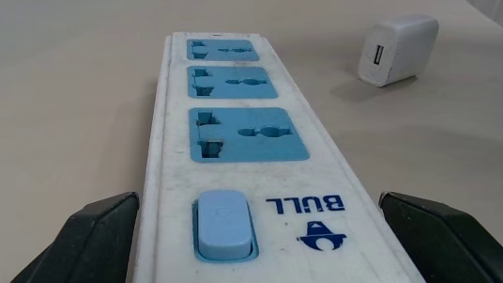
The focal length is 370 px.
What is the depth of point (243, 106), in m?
0.13
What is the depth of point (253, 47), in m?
0.19
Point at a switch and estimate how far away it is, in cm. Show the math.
Location: (222, 209)
Opposite edges: (197, 225), (251, 225)
Span in the image = 251 − 197 = 54 px
Actual span ≈ 1.1 cm
Distance = focal length × actual span / span in the image = 370 × 1.1 / 54 = 7.5 cm
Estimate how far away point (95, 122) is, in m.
0.18
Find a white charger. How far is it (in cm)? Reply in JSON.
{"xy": [398, 45], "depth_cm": 21.7}
